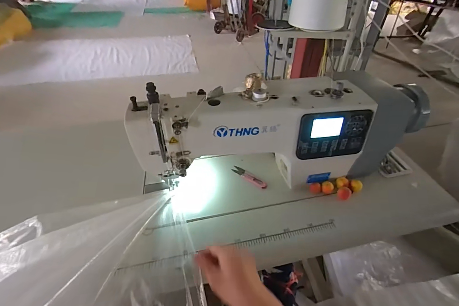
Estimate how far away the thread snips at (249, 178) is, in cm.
60.3
